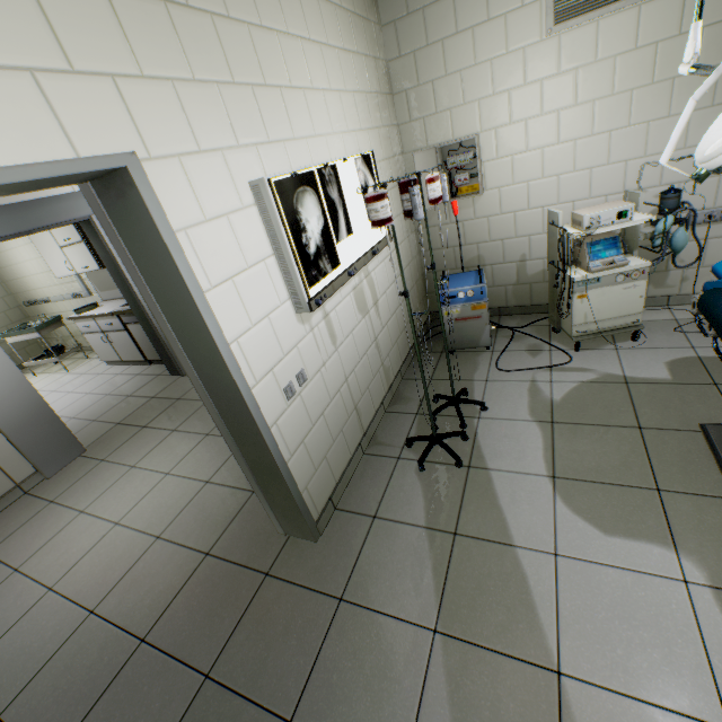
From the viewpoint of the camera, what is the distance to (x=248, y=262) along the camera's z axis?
1.73m

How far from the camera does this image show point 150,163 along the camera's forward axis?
4.28ft

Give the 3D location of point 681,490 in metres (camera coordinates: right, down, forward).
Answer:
(1.71, 0.69, 1.93)

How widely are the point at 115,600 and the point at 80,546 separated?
0.75 meters

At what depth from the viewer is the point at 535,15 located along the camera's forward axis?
2773 mm

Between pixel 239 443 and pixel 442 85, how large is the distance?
3.46 m

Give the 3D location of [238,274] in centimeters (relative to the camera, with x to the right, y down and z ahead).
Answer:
(-57, -40, 167)

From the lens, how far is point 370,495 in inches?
95.0

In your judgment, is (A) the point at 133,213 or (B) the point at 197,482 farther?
(B) the point at 197,482

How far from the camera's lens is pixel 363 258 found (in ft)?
8.47

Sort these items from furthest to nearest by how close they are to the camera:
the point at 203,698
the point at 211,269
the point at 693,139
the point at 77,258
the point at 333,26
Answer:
the point at 77,258 → the point at 693,139 → the point at 333,26 → the point at 203,698 → the point at 211,269

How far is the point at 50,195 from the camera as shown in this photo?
12.0 ft

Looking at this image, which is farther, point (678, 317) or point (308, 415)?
point (678, 317)

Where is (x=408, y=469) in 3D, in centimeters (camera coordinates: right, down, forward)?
(33, 76, 252)

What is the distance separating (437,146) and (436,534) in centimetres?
326

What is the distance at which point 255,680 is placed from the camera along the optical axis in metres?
1.67

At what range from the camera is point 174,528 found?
2604mm

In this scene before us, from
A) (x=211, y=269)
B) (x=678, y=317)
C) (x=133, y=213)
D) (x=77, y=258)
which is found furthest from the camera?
(x=77, y=258)

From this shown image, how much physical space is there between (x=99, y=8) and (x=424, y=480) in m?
2.62

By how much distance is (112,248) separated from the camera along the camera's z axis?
4.11m

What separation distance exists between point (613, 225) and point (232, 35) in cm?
275

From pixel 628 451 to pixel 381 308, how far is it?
6.58ft

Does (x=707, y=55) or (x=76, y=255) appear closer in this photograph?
(x=707, y=55)
